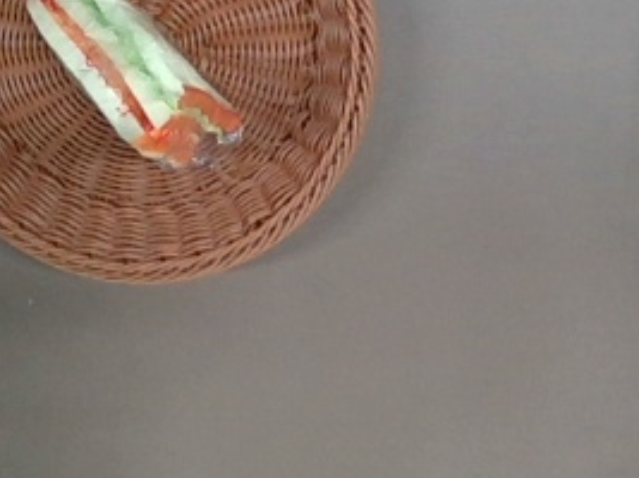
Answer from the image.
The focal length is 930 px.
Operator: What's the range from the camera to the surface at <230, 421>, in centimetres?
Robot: Roughly 69.3 centimetres from the viewpoint.
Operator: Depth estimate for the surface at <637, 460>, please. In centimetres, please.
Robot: About 71.3 centimetres from the camera.
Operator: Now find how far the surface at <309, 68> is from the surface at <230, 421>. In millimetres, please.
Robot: Somewhere around 270 millimetres.
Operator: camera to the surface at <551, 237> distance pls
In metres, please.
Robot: 0.657 metres, roughly.
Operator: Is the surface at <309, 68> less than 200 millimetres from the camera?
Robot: No.
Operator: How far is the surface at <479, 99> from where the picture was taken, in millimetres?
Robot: It's about 625 millimetres away.
